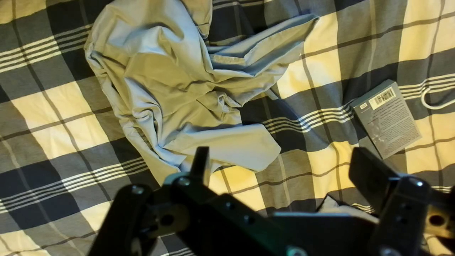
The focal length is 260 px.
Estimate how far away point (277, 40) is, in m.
0.539
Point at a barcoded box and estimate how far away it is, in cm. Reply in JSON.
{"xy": [387, 121], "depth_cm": 63.1}
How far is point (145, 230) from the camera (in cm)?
10.1
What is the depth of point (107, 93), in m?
0.571
